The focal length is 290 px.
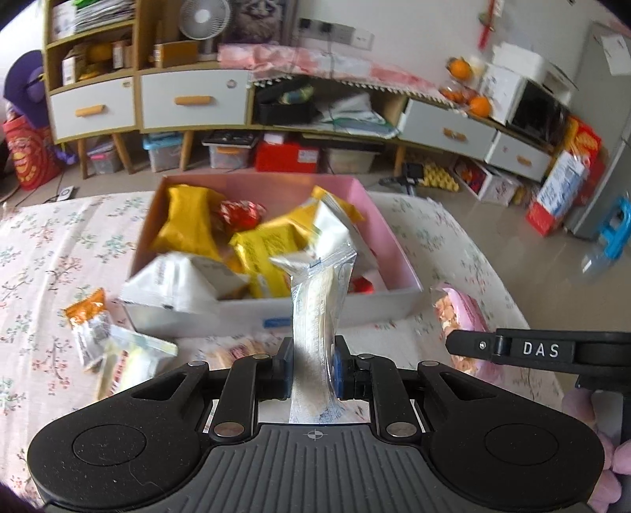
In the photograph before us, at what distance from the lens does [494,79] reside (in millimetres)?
966

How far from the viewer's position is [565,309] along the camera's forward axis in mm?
901

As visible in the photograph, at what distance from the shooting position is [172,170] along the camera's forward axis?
993mm

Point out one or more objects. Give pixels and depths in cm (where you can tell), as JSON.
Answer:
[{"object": "box", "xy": [389, 233], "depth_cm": 31.3}, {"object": "red wrapper", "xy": [240, 213], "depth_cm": 31.2}, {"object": "clear pack", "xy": [322, 299]}, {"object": "long cabinet", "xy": [193, 98], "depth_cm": 78.0}, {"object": "pale pack", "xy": [133, 355], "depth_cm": 19.7}, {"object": "fan", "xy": [205, 17]}]

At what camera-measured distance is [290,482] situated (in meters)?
0.045

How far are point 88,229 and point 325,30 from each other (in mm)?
1131

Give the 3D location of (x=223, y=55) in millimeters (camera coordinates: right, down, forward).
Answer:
(-303, -701, 729)

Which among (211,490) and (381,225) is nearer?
(211,490)

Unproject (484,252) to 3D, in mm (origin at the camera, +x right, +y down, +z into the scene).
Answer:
(648, -77, 1005)

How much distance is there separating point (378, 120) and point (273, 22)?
23.02 inches

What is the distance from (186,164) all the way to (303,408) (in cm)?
110.7

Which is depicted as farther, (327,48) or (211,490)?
(327,48)

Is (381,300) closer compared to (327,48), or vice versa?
(381,300)

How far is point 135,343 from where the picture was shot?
203mm

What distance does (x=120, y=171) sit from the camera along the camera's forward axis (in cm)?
94.7

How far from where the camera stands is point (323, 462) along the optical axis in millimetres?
50

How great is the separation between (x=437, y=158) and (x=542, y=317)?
102.7 centimetres

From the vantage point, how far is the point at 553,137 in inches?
41.66
